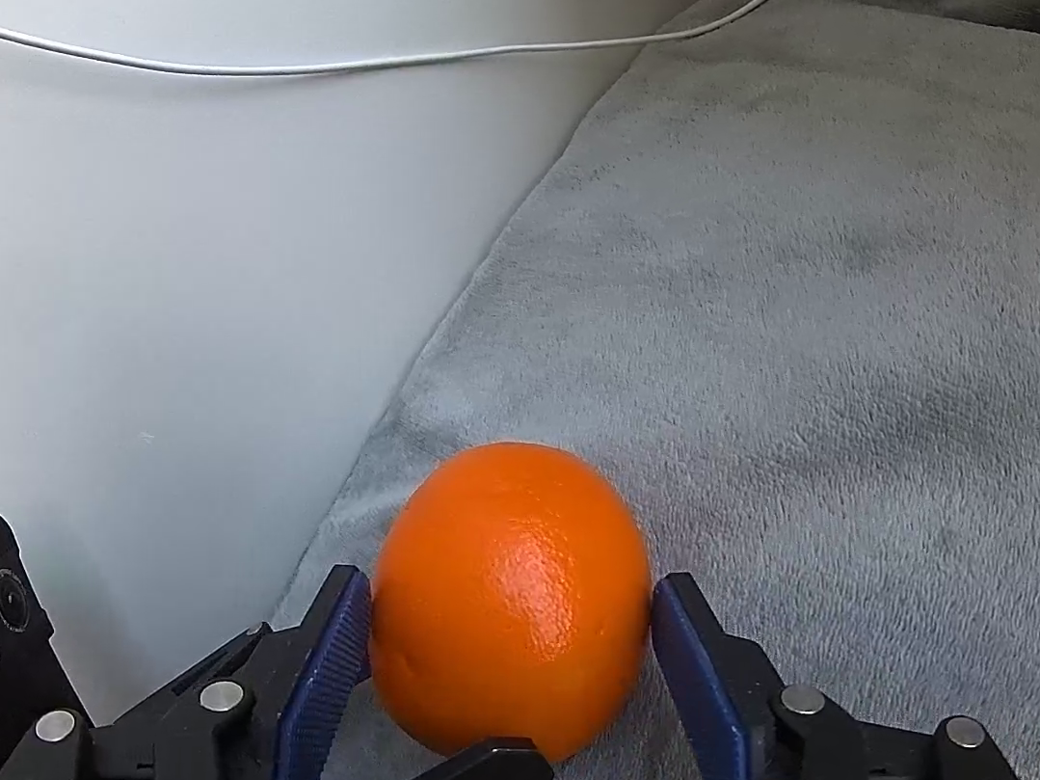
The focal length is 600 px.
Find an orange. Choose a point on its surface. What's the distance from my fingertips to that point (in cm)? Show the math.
Where the fingertips would meet: at (510, 594), depth: about 12.9 cm
Orange: at (514, 572), depth: about 10.4 cm
Ahead = object depth - fingertip depth = 10.4 - 12.9 = -2.5 cm
Right of the fingertips: about 0.0 cm
Down from the fingertips: about -1.1 cm
Total distance = sqrt(ahead^2 + right^2 + down^2) = sqrt((-2.5)^2 + 0.0^2 + (-1.1)^2) = 2.7 cm
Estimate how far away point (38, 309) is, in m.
0.14
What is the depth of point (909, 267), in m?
0.11
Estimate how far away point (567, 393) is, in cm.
16.8
